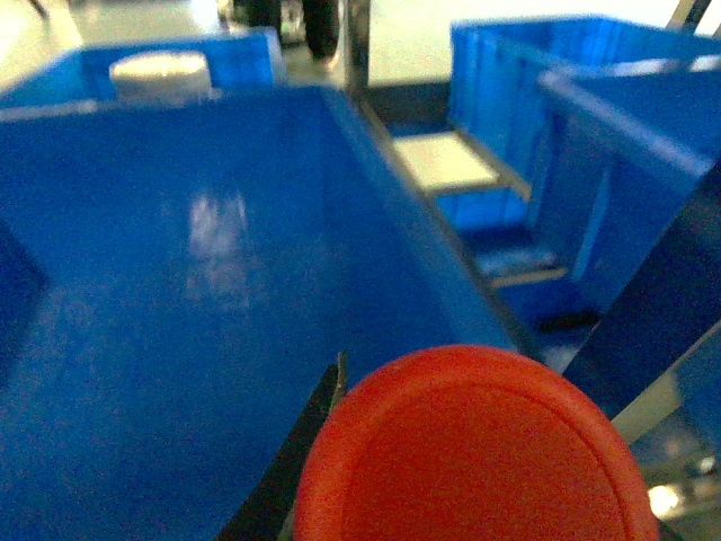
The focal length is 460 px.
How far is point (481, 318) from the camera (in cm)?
18.8
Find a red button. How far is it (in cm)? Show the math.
Pixel: (473, 451)
Edges: (314, 442), (623, 442)
Span in pixels = 623 - 314 = 309 px
Real span ≈ 4.4 cm
Depth = focal length · real span / span in pixels = 460 · 4.4 / 309 = 6.6 cm
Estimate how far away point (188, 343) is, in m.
0.410
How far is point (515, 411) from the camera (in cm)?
6.5
